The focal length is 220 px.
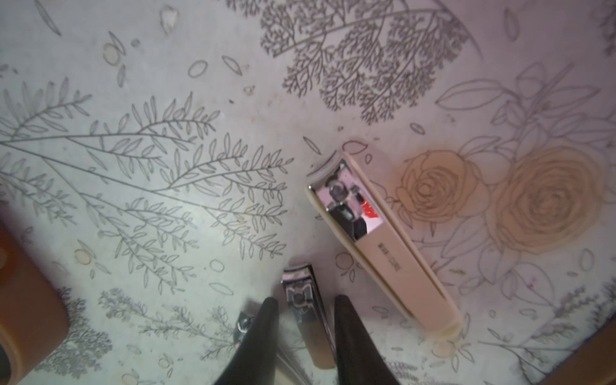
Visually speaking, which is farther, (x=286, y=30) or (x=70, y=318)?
(x=70, y=318)

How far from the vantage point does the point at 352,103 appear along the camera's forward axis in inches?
2.99

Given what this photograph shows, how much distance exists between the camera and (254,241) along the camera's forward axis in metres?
0.09

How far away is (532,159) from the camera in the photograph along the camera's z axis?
7.8 centimetres

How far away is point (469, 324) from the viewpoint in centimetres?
9.8

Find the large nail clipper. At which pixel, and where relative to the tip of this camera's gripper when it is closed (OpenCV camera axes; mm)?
[387,246], offset (27, -33, -22)

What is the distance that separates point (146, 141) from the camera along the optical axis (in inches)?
3.25

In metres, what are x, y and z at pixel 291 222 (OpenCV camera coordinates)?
(-0.005, 0.012, 0.089)

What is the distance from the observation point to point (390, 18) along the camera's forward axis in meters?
0.07

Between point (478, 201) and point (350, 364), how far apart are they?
0.234 feet

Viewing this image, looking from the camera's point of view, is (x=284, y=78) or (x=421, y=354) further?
(x=421, y=354)

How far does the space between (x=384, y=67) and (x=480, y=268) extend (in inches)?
3.32

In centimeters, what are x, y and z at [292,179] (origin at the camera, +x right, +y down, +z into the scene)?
(-0.5, -0.4, 8.4)

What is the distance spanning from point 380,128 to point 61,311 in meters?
0.17

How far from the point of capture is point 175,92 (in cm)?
7.7

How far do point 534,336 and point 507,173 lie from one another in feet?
0.25

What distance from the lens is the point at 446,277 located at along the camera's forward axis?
0.09m
